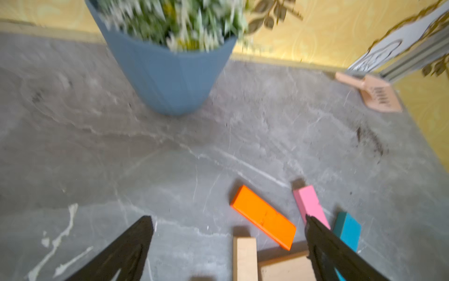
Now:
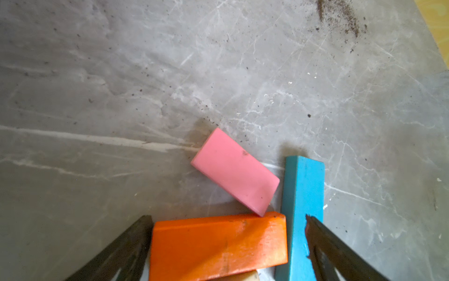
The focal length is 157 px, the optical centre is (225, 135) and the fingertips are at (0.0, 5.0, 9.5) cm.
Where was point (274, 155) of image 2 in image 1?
[331, 208]
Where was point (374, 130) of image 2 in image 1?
[394, 217]
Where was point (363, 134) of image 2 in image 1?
[386, 217]
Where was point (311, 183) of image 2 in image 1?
[352, 230]
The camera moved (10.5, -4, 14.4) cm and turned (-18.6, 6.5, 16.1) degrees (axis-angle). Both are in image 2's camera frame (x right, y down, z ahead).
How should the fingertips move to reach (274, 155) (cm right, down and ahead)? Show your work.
Match in image 1: (331, 208)
Lens distortion: small
With the camera's turn undone = (331, 208) rotated by (18.6, -6.5, -16.1) degrees = (309, 125)
Disparity in x = 309 − 274 = 35 px
Pixels from centre = 309 − 225 = 84 px
Depth = (focal length × move right − pixels from centre × move ahead) / disparity = (157 × 10.5 − 84 × 14.4) / 35 = (1648.5 − 1209.6) / 35 = 438.9 / 35 = 12.5 cm
Right of the camera ≈ 3.9 cm
Down from the camera ≈ 1.4 cm
From the fingertips = (right, down, depth) − fingertips = (3.9, 1.4, 12.5) − (0.0, 5.0, 9.5) = (3.9, -3.6, 3.0) cm
Between the fingers? no
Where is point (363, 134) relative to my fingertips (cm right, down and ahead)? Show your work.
Match in image 1: (386, 217)
Lens distortion: small, but non-square pixels can throw off triangulation
Estimated depth ≈ 17.3 cm
Right of the camera = (x − centre x) × depth / focal length = (363 − 225) × 17.3 / 157 = 15.2 cm
Down from the camera = (y − centre y) × depth / focal length = (134 − 135) × 17.3 / 157 = -0.1 cm
From the fingertips = (right, down, depth) − fingertips = (15.2, -0.1, 17.3) − (0.0, 5.0, 9.5) = (15.2, -5.1, 7.8) cm
Between the fingers? no
